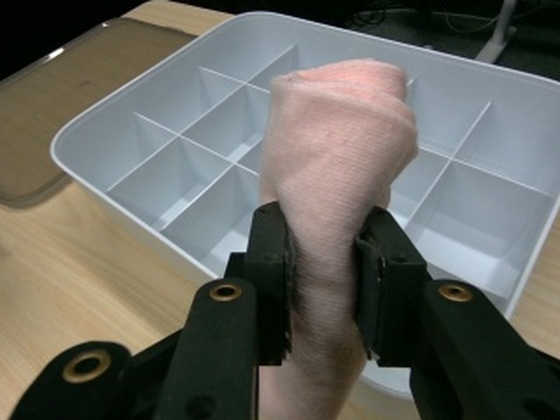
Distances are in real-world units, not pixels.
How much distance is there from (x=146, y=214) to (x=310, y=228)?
24.3 centimetres

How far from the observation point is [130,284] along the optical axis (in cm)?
28.4

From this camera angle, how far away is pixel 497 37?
4.847 ft

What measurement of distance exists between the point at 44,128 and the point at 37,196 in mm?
114

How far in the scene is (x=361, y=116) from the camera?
79mm

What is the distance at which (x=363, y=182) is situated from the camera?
83 mm

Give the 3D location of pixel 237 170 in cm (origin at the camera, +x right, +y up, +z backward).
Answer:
(-3.0, 2.8, -27.1)

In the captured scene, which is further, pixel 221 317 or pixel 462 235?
pixel 462 235

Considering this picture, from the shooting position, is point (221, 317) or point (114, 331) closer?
point (221, 317)

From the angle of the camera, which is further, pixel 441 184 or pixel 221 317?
pixel 441 184

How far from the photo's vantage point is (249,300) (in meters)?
0.07

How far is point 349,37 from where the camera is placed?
31.9 cm

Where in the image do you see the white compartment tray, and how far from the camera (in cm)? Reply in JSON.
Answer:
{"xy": [559, 97], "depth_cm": 24.3}

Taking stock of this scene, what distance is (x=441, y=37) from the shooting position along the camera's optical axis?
5.798 feet

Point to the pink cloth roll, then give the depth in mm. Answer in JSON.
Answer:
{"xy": [336, 165], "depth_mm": 82}

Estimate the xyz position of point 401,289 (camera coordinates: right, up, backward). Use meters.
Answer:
(0.023, -0.015, -0.072)

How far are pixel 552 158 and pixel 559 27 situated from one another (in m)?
1.86

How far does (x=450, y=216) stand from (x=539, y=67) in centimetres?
158.6

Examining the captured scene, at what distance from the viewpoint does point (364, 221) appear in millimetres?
89
